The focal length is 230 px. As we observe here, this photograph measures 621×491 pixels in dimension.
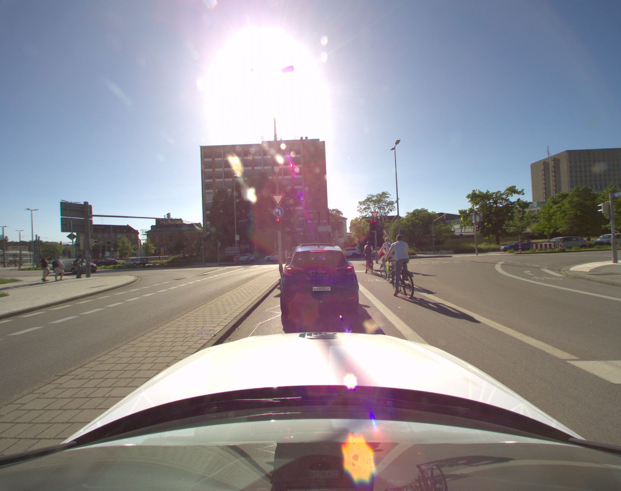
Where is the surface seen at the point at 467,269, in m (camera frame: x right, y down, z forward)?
(8.44, 1.35, 12.83)

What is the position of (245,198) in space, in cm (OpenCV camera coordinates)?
(-1563, -1001, 5216)

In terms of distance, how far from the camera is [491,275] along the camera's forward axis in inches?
410

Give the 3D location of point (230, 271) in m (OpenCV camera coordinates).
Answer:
(-6.28, 1.98, 17.23)

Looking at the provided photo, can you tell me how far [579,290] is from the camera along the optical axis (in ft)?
23.1

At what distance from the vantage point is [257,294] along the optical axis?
694 centimetres

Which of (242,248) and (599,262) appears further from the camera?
(242,248)

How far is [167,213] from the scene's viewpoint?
1065 inches

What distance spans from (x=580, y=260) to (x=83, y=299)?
23925 millimetres

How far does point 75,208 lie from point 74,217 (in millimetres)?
758

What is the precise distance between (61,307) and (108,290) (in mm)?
3620

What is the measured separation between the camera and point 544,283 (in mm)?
8338

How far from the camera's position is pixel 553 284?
317 inches

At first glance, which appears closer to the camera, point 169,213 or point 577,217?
point 169,213

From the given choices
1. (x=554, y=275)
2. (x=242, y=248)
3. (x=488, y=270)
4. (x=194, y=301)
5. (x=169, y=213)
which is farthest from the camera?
(x=242, y=248)

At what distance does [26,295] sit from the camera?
10.4 meters

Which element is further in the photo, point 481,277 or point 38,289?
point 38,289

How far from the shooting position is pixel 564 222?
4796 centimetres

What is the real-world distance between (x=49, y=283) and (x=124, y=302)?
14252mm

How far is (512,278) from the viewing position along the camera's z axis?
31.3 feet

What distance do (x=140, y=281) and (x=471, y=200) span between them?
178 ft

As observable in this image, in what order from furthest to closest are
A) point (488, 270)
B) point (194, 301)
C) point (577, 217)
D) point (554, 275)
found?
point (577, 217), point (488, 270), point (554, 275), point (194, 301)

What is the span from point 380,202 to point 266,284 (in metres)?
63.2
